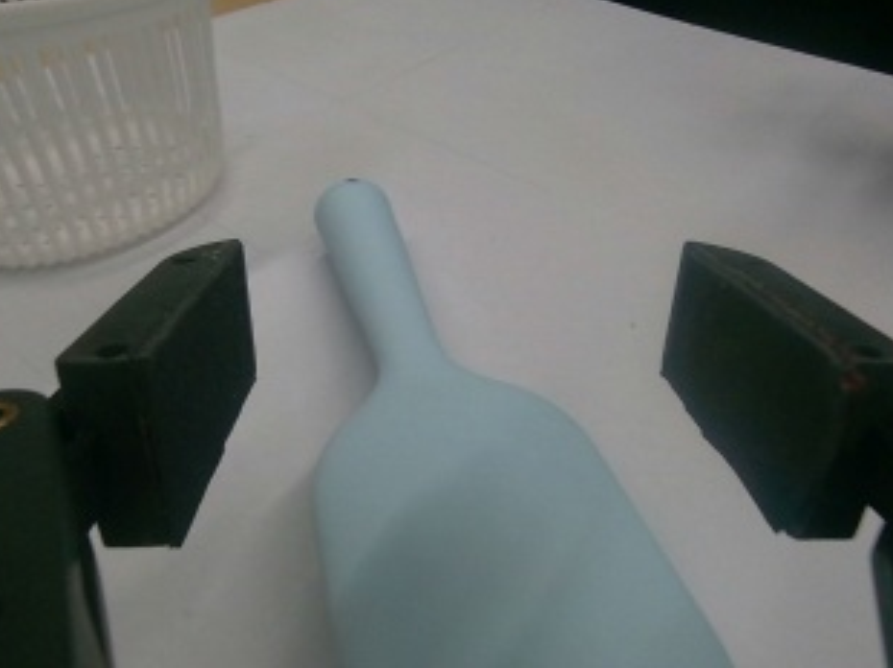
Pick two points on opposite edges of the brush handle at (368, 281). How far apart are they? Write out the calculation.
Physical size ≈ 2.3 cm
Edges: (345, 290), (410, 266)
Size in the image = √((410 - 345)² + (290 - 266)²) = 69 px
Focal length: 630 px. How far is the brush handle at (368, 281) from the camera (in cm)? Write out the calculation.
Depth = focal length · physical size / size in the image = 630 · 2.3 / 69 = 21.0 cm
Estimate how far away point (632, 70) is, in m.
0.412
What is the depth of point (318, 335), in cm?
22.5
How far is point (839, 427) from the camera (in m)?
0.074
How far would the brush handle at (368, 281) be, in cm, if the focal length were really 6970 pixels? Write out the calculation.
Depth = focal length · physical size / size in the image = 6970 · 2.3 / 69 = 232.3 cm
